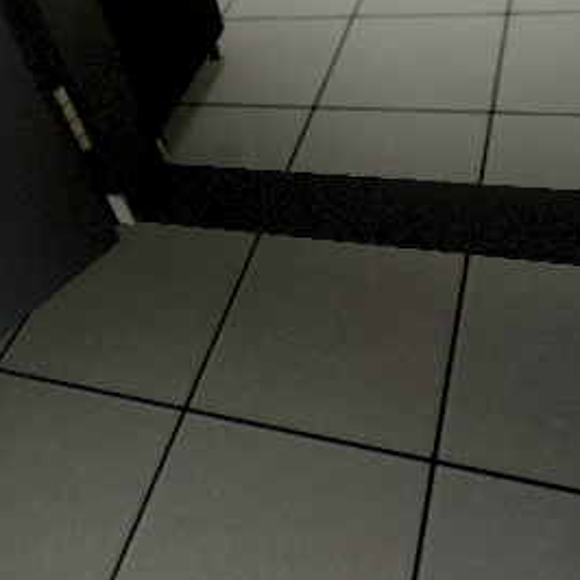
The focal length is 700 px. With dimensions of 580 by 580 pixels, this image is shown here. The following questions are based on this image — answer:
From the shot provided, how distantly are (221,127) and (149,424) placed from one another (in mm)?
961

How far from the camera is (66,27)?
1.45 metres

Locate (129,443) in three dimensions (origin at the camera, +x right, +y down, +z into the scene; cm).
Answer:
(-33, 30, 144)

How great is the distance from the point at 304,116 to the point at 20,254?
895 mm

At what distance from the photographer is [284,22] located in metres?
2.36

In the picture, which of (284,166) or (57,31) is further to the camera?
(284,166)

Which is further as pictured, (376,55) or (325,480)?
(376,55)

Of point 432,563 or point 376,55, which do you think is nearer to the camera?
point 432,563

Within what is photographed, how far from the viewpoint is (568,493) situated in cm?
123

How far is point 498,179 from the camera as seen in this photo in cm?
170

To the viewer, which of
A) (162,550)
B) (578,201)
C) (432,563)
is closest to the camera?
(432,563)

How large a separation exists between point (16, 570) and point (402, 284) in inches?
37.0

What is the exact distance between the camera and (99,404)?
59.4 inches

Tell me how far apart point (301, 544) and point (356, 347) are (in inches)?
15.8

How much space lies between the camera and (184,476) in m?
1.37

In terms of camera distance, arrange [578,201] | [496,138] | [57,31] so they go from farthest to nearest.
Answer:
1. [496,138]
2. [578,201]
3. [57,31]

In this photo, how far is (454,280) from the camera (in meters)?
1.54

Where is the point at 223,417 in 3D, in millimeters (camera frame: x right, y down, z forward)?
(-138, 246, 1436)

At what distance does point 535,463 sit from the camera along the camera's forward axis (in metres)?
1.27

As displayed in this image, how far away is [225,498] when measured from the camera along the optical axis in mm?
1334

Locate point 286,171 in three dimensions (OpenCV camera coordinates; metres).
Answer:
(-0.01, -0.33, 1.87)

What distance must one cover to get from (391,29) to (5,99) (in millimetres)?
1330

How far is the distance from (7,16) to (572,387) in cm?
131
